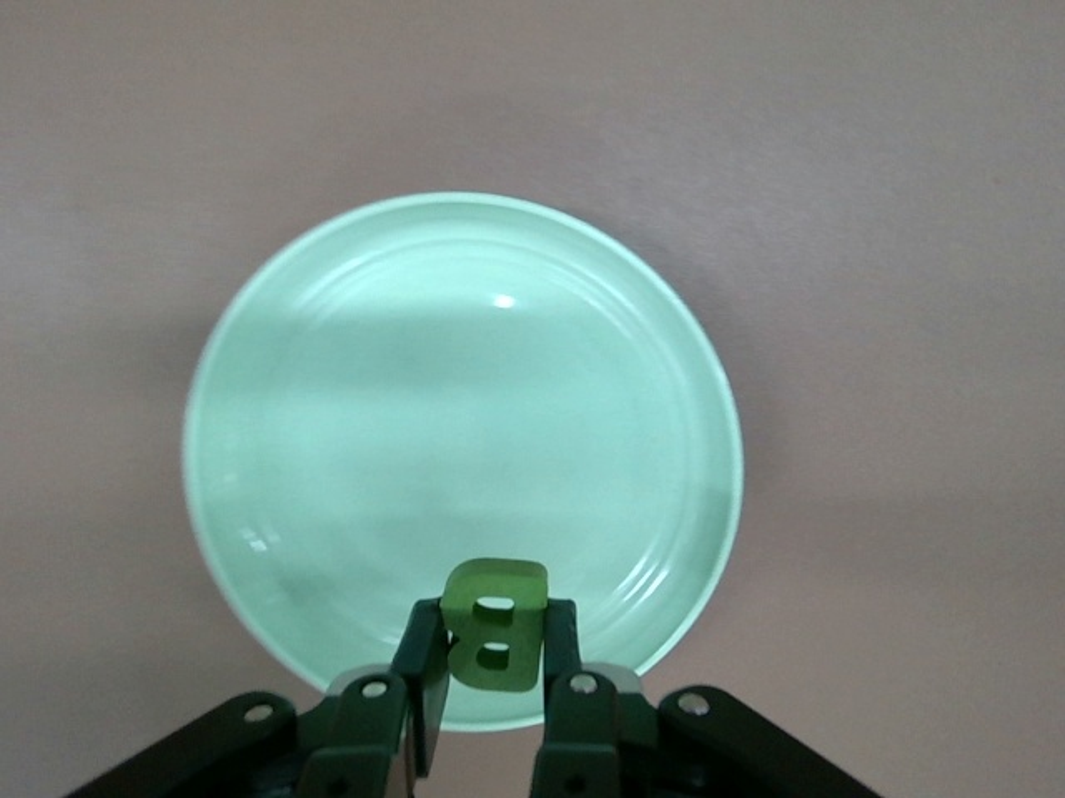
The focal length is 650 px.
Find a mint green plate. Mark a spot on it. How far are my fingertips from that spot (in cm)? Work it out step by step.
Where the fingertips would meet: pixel (493, 635), depth ≈ 16.4 cm
Mint green plate: pixel (453, 378), depth ≈ 24.4 cm
Forward = object depth − fingertip depth = 24.4 − 16.4 = 8.0 cm
Right of the fingertips ≈ -2.1 cm
Down from the fingertips ≈ -6.9 cm
Straight-line distance = √(forward² + right² + down²) = √(8.0² + (-2.1)² + (-6.9)²) = 10.8 cm
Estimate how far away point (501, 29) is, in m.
0.223
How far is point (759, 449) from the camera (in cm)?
24.6
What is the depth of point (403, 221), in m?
0.219
